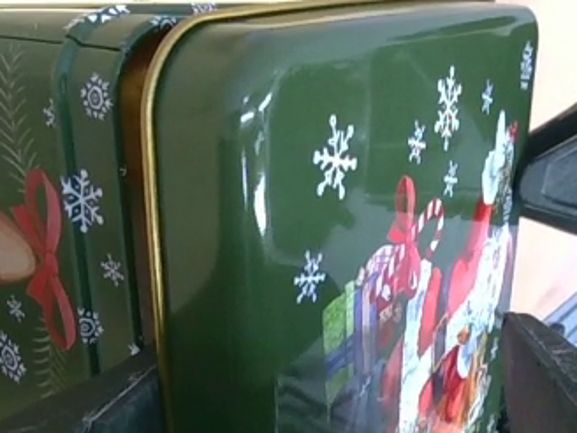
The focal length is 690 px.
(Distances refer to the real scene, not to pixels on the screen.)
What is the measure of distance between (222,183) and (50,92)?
0.04 metres

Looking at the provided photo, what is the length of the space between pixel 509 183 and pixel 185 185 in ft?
0.45

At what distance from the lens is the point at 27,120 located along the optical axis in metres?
0.12

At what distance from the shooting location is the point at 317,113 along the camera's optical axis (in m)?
0.11

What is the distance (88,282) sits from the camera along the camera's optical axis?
0.413ft

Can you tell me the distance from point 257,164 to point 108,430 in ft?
0.13

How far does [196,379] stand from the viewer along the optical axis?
10.9 centimetres

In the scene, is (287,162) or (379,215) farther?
(379,215)

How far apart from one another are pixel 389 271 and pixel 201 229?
2.04 inches

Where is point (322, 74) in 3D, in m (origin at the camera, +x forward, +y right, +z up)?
(0.107, 0.006, 0.022)

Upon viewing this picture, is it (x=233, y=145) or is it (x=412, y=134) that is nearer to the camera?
(x=233, y=145)

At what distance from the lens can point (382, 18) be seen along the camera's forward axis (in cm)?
12.6

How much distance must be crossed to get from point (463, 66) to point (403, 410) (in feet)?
0.27

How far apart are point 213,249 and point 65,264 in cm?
4.0

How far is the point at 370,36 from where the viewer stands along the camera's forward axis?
0.12m

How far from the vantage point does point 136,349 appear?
0.12m

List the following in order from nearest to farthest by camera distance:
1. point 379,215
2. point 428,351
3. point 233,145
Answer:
point 233,145, point 379,215, point 428,351

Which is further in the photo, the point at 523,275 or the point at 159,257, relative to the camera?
the point at 523,275

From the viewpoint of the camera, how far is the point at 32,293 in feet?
0.45

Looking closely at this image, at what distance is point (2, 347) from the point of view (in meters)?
0.15

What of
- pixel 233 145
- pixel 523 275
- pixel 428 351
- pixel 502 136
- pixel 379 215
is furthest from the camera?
pixel 523 275

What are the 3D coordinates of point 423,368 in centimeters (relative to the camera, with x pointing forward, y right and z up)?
(16.8, 3.4, -3.8)

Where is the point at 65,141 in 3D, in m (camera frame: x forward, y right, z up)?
(0.118, -0.035, 0.012)
